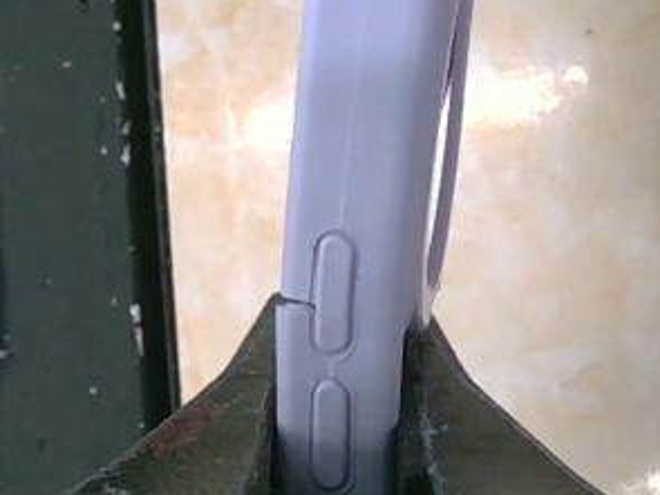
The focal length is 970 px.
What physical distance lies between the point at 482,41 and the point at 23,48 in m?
0.169

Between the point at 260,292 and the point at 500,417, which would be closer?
the point at 500,417

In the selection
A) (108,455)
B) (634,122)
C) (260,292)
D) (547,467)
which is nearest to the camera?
(547,467)

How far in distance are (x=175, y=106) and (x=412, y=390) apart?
248 mm

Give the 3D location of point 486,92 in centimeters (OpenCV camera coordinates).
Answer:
(4.8, -4.8, 29.4)

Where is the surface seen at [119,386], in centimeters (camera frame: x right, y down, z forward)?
(-7.3, 4.8, 34.7)

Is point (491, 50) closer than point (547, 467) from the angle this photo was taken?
No

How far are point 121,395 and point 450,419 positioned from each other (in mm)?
267

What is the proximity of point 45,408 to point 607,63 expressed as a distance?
0.229 metres

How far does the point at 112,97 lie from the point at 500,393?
0.546ft

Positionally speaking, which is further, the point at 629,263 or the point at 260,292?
the point at 260,292

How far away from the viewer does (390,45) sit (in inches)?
3.28

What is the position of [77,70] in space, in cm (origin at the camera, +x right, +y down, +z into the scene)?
(-8.9, -6.3, 34.5)

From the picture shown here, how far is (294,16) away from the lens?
1.035 ft

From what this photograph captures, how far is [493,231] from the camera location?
0.297 m

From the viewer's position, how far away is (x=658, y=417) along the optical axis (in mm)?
282

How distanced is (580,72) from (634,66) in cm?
1.6

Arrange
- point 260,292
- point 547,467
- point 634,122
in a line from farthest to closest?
point 260,292 → point 634,122 → point 547,467

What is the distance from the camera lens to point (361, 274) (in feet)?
0.294

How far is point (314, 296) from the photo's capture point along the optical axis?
0.297ft

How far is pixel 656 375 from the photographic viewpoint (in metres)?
0.282

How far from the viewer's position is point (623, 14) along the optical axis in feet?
0.910

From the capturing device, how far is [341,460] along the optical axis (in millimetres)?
93
